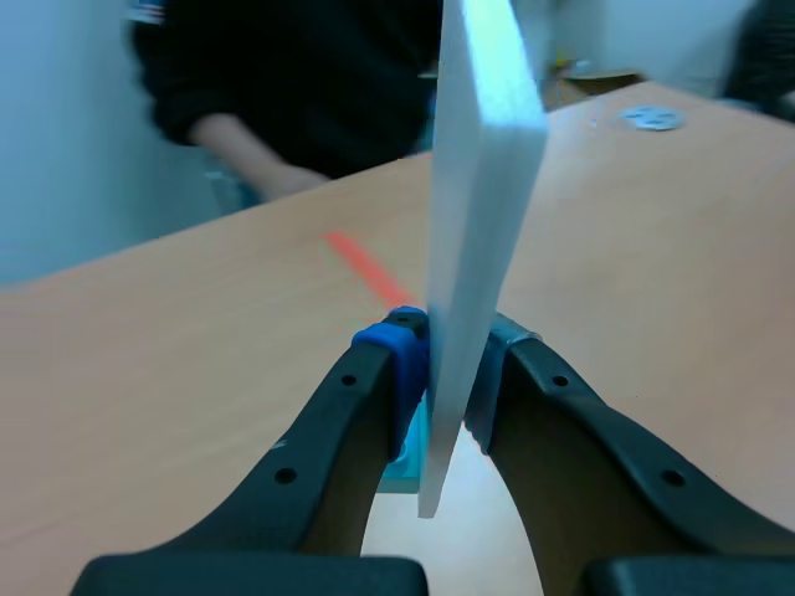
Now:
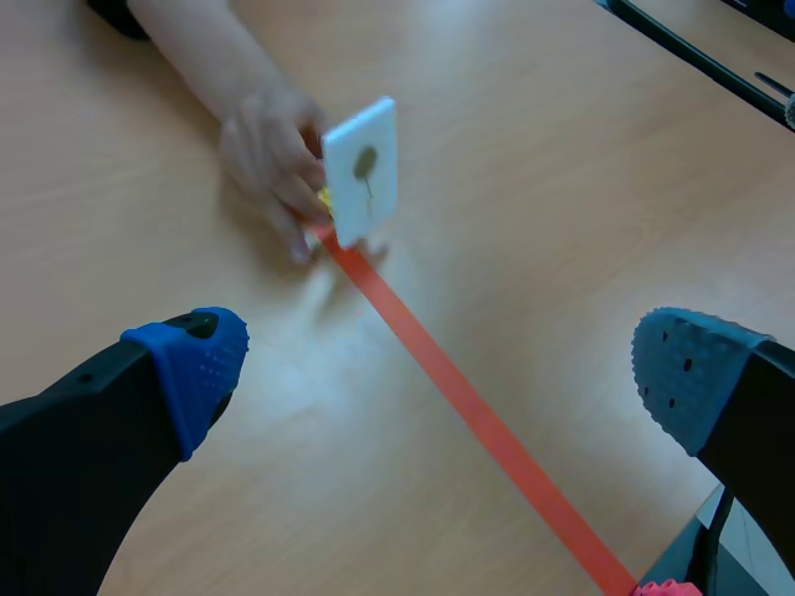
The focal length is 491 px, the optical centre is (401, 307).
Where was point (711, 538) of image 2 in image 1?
out of view
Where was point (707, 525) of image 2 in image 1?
out of view
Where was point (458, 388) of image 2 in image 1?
out of view
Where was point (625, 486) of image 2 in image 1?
out of view
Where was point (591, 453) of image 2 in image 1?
out of view
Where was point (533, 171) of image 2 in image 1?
out of view
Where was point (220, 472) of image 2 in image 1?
out of view
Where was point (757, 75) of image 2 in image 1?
out of view
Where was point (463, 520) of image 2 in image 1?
out of view
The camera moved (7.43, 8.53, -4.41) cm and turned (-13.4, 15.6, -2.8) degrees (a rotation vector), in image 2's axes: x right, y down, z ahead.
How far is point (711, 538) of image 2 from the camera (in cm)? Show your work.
Same point in image 1: out of view, so can't triangulate
Depth ≈ 28.3 cm
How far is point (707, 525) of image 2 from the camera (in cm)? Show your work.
Same point in image 1: out of view, so can't triangulate
Depth ≈ 28.6 cm
